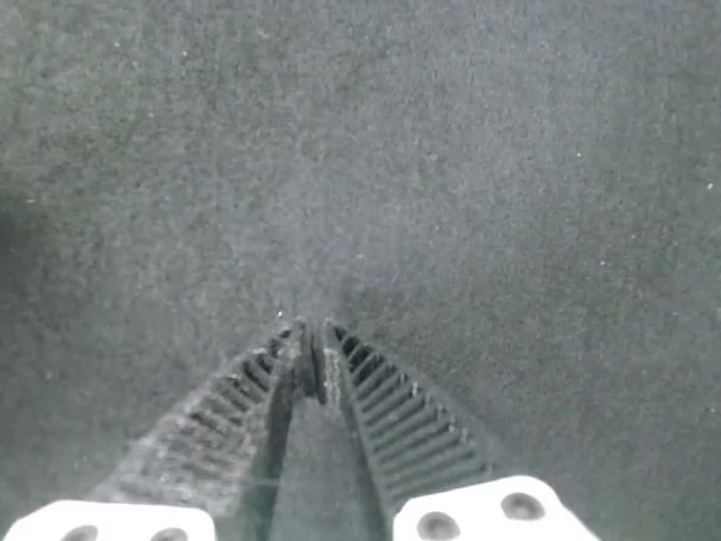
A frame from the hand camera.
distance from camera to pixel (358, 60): 5.5 inches
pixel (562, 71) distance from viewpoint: 5.6 inches
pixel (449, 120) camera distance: 5.5 inches
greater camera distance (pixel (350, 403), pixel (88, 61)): Pixel (88, 61)
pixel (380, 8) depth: 5.5 inches
